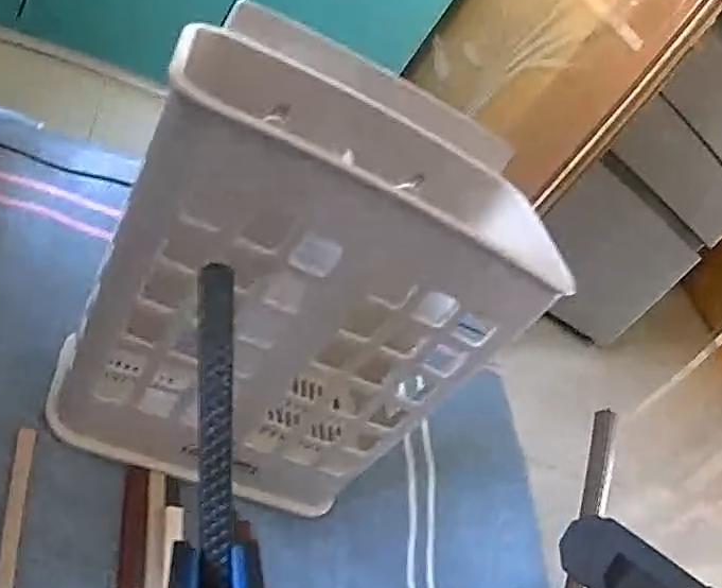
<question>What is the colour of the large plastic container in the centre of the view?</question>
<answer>The container is white.</answer>
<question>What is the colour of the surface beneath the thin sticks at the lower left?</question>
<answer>The sticks are on a blue surface.</answer>
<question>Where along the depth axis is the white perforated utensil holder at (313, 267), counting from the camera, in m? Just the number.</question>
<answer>0.201</answer>
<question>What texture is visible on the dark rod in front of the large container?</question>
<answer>A fine crosshatched texture</answer>
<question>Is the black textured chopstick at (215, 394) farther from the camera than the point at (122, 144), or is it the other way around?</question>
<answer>point at (122, 144)</answer>
